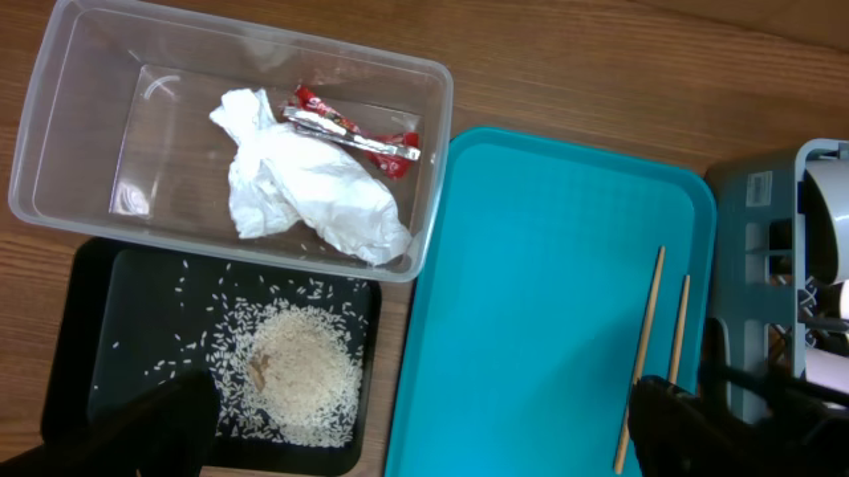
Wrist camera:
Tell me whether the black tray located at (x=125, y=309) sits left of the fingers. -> yep
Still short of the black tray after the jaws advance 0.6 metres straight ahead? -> nope
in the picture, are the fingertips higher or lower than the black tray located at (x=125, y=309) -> lower
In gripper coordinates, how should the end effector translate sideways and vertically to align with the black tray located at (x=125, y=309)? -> left by 0.287 metres, down by 0.165 metres
